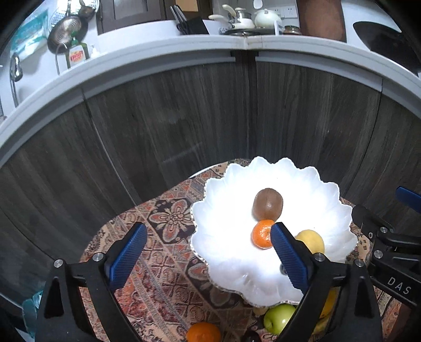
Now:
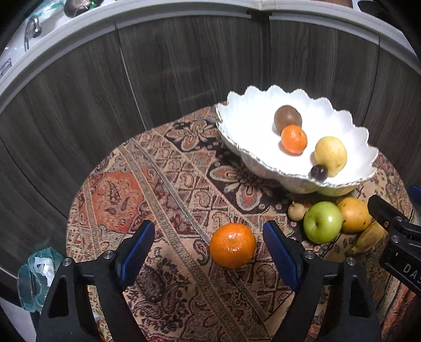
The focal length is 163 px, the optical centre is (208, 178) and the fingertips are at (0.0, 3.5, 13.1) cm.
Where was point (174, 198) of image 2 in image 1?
[159, 293]
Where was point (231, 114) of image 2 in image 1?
[207, 211]
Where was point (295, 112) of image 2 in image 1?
[276, 197]
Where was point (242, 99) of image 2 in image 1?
[222, 181]
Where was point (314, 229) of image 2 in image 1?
[269, 327]
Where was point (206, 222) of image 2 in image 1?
[185, 314]
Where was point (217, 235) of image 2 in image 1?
[193, 325]
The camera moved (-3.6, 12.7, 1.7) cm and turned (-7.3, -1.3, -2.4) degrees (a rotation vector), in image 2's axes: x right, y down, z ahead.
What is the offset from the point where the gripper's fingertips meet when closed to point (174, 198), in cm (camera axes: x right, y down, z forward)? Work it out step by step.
Same point in image 1: (159, 293)
Lens distortion: too large to triangulate
Estimated depth: about 21.4 cm
Right of the camera: about -4.6 cm
Down from the camera: about 2.7 cm
From the fingertips = (right, down, depth) - fingertips = (-4.6, 2.7, 21.4) - (0.0, 3.5, 13.1) = (-4.6, -0.8, 8.3) cm
Between the fingers? no
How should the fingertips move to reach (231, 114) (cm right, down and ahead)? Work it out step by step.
Same point in image 1: (207, 211)
Lens distortion: small
Without the rotation = (207, 211) rotated by (7.3, 1.3, 2.4) degrees = (210, 190)
Shift in y = 190 - 114 = 76 px
Pixels from centre = 190 - 178 = 12 px
Depth = (focal length * move down - pixels from centre * move ahead) / shift = (163 * 12.7 - 12 * 1.7) / 76 = (2070.1 - 20.4) / 76 = 2049.7 / 76 = 27.0 cm
Right of the camera: about 4.1 cm
Down from the camera: about -11.4 cm
From the fingertips = (right, down, depth) - fingertips = (4.1, -11.4, 27.0) - (0.0, 3.5, 13.1) = (4.1, -14.9, 13.9) cm
Between the fingers? no
